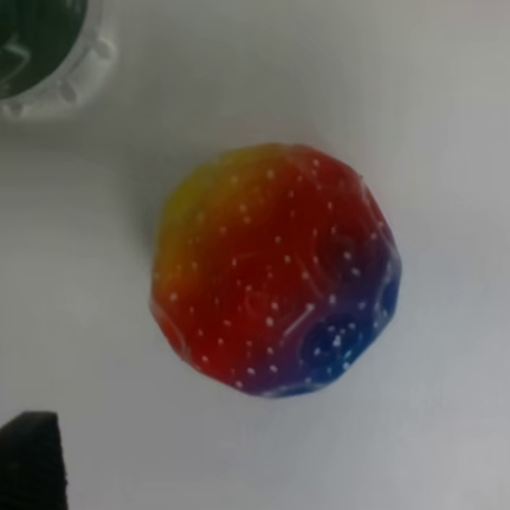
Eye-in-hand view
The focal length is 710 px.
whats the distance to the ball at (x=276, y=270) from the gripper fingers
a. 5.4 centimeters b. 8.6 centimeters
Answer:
a.
